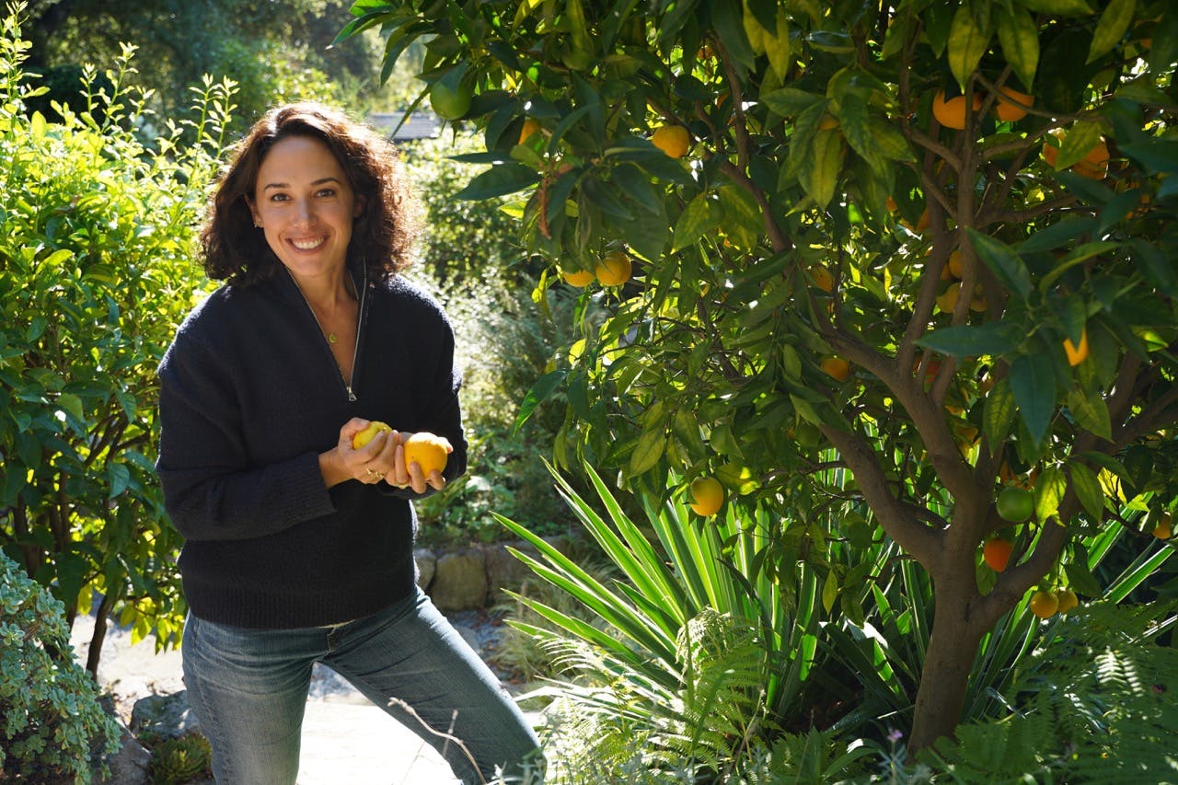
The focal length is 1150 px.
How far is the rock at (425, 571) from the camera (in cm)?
527.0
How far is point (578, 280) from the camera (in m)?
1.538
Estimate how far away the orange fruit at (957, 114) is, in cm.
138.8
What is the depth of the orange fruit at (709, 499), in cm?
180.9
